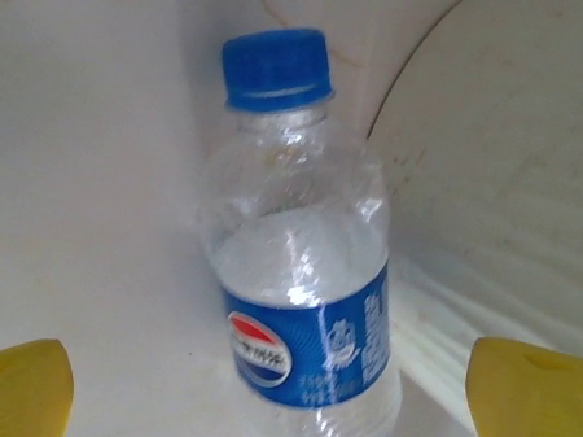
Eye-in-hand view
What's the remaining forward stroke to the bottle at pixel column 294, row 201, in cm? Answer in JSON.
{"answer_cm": 5.6}

